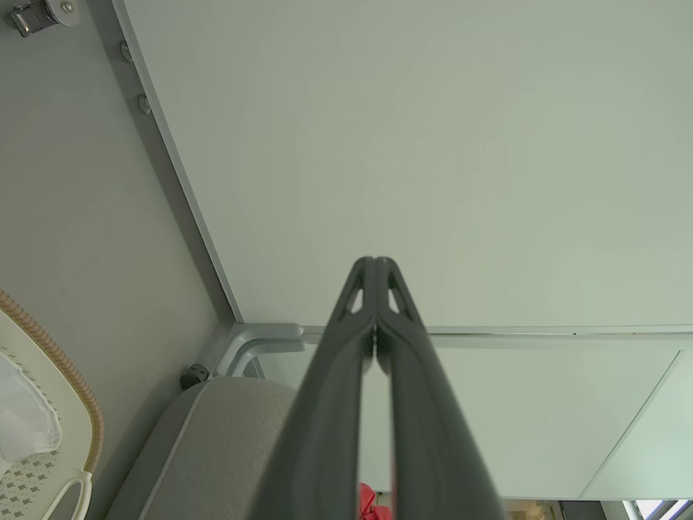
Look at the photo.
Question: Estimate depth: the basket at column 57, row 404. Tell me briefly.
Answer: 0.410 m or so.

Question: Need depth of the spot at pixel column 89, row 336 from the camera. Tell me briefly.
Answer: 0.581 m, roughly.

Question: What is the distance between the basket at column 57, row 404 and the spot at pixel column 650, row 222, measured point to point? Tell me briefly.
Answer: Somewhere around 0.946 m.

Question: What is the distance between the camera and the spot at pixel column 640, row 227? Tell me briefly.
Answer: Close to 0.618 m.

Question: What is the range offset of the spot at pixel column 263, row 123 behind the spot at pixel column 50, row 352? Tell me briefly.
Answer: 0.245 m farther.

